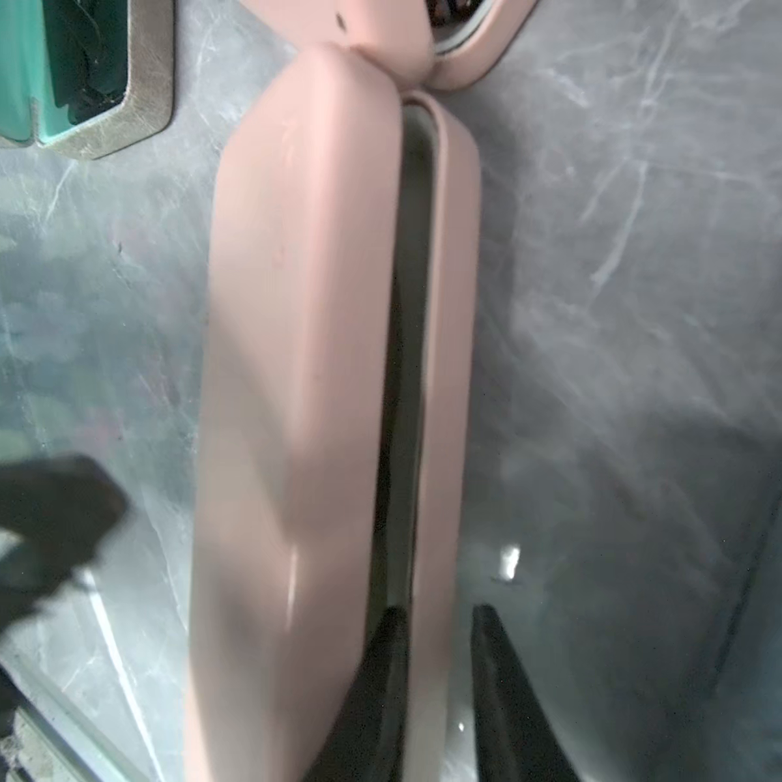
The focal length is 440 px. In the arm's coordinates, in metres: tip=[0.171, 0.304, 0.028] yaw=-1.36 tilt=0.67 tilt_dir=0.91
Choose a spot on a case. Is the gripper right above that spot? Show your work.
Case: at (348, 177)
Where the gripper would land: (420, 633)
Offset right in the picture ≈ -0.002 m
Offset up in the picture ≈ 0.083 m
Picture right, in the arm's axes = (cos(yaw), sin(yaw)) = (cos(-1.36), sin(-1.36)) = (0.209, -0.978)
Picture up, in the arm's axes = (-sin(yaw), cos(yaw)) = (0.978, 0.209)
Move = offset right · picture right + offset up · picture up = -0.002 · (0.209, -0.978) + 0.083 · (0.978, 0.209) = (0.081, 0.019) m
Target = tip + move = (0.171, 0.304) + (0.081, 0.019) = (0.252, 0.323) m
Distance to move = √(0.081² + 0.019²) = 0.083 m
Lined up (within 0.02 m)? 0.083 ≥ 0.02, so no
